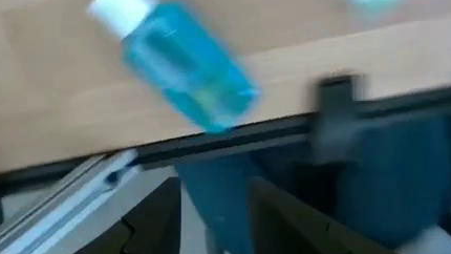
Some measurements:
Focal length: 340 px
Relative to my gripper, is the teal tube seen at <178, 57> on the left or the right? left
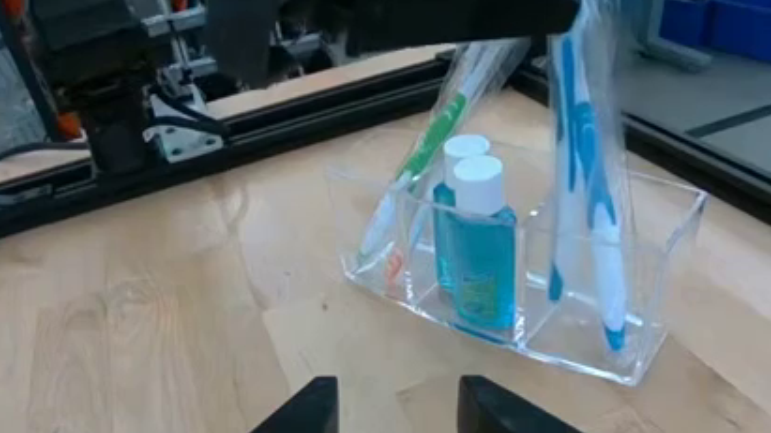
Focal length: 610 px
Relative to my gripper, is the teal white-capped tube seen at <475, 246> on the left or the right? right
